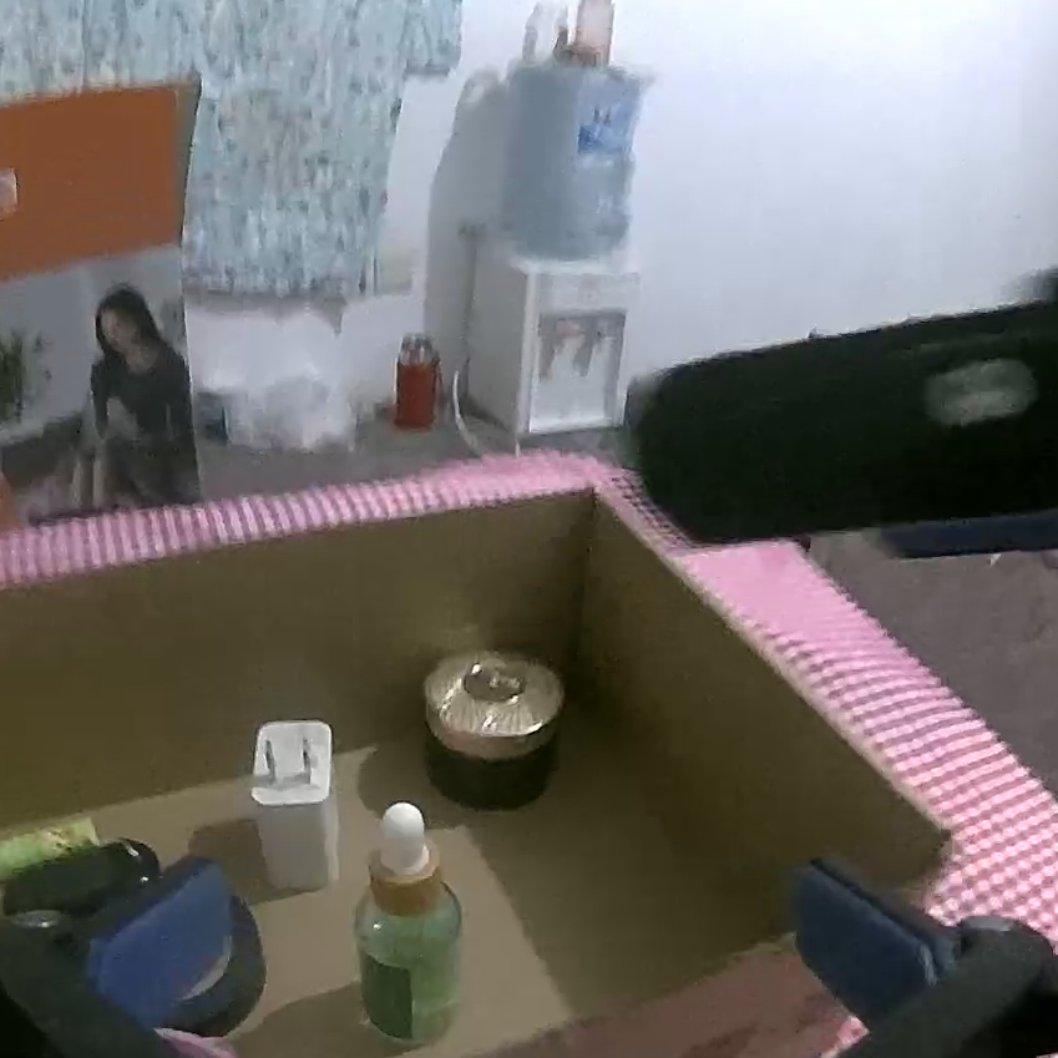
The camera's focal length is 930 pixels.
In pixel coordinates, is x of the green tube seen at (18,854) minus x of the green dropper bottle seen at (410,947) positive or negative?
negative
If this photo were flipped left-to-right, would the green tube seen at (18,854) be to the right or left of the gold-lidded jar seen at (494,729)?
right
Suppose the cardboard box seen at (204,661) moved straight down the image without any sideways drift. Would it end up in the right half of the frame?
no
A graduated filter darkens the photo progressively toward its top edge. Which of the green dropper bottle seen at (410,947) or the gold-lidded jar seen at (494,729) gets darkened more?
the gold-lidded jar
